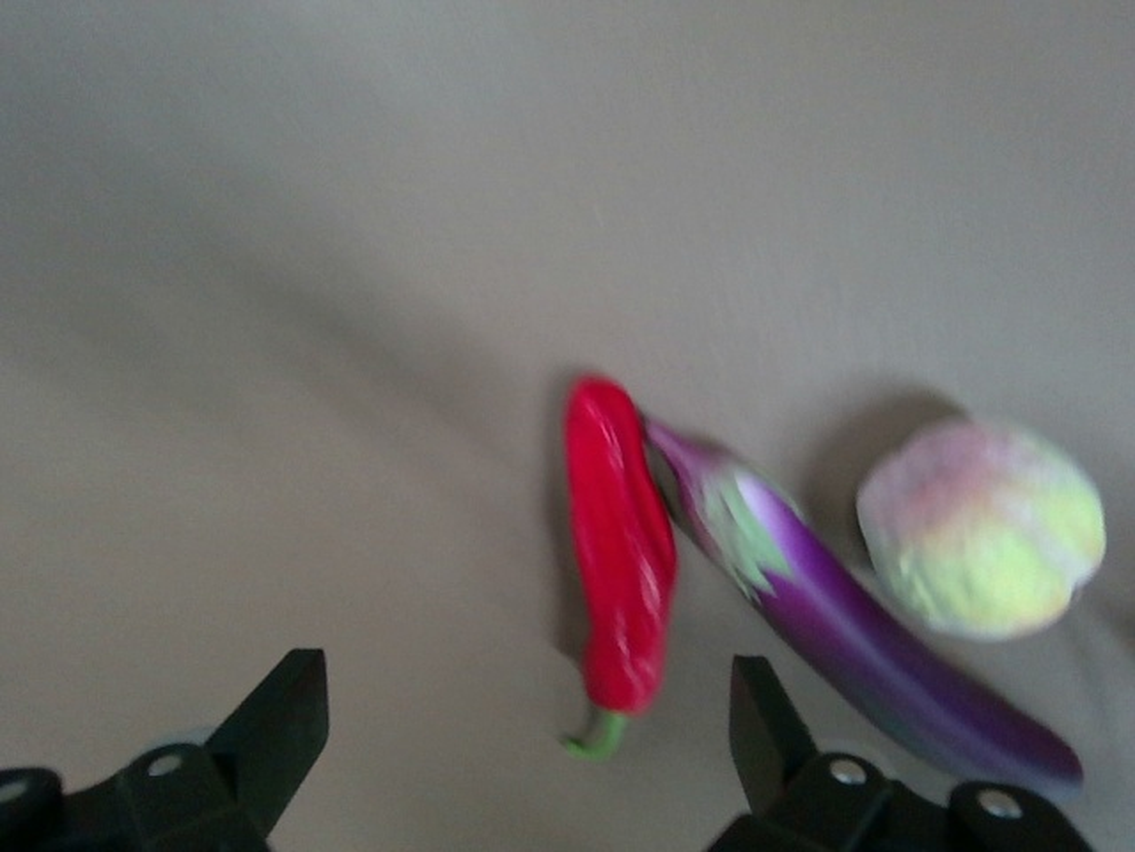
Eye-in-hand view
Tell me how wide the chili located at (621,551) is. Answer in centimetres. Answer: 3.8 centimetres
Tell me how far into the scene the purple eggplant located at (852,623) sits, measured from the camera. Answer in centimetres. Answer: 25.5 centimetres
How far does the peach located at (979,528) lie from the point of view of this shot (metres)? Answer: 0.225 metres
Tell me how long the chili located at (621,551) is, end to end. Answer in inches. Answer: 5.2 inches
